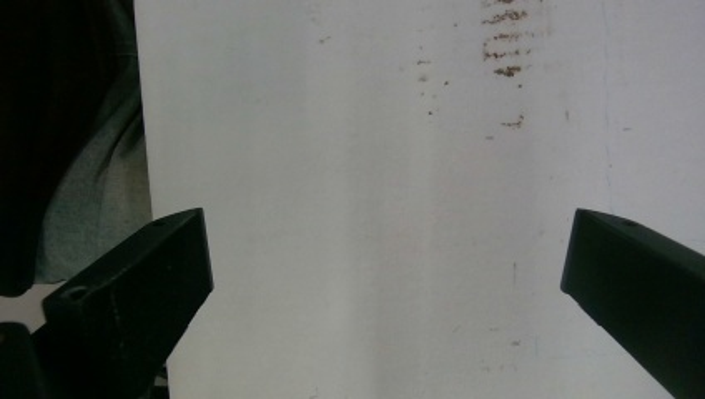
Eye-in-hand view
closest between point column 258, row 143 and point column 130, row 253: point column 130, row 253
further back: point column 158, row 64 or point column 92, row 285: point column 158, row 64
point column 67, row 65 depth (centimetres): 29.8
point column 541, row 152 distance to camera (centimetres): 23.2
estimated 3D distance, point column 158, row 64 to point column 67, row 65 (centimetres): 13.0
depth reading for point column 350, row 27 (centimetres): 23.0
